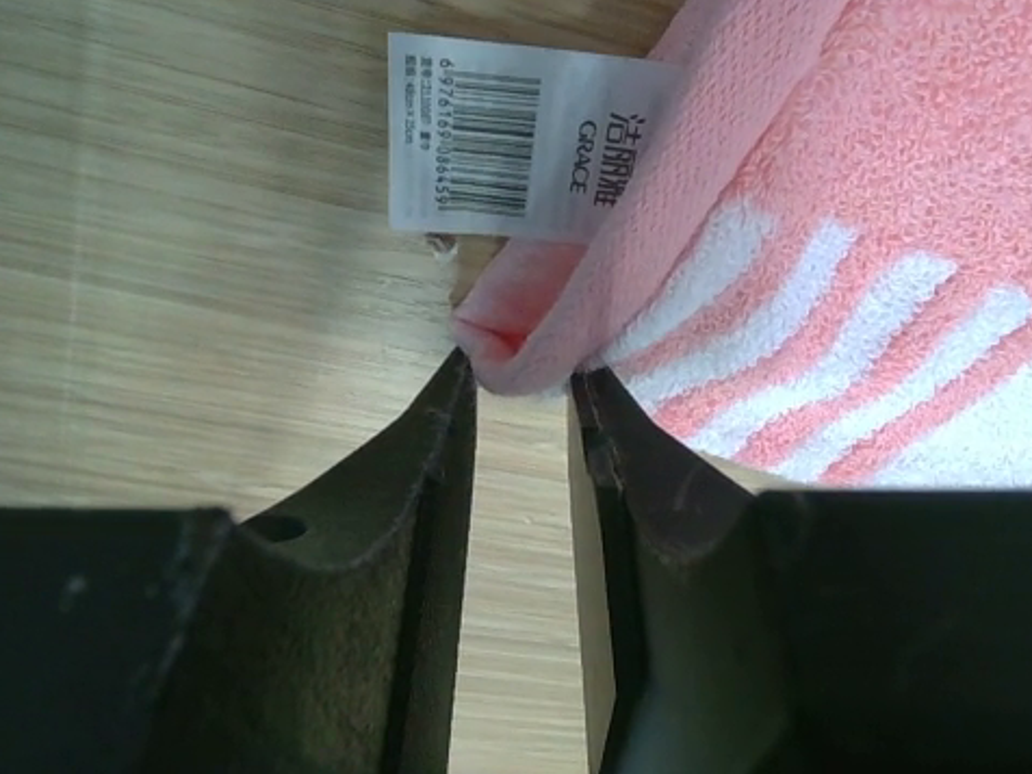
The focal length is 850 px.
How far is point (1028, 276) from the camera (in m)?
0.13
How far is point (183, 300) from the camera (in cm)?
14.1
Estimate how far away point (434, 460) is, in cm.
9.4
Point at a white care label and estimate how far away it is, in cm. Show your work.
Position in the image: (517, 142)
Opposite edges: (391, 130), (637, 155)
Span in the image = √((637 − 391)² + (155 − 130)²) = 247 px
Physical span ≈ 3.4 cm
Distance = focal length × physical span ÷ span in the image = 850 × 3.4 ÷ 247 = 11.7 cm
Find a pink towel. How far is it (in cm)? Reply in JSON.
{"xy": [918, 246], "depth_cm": 12.7}
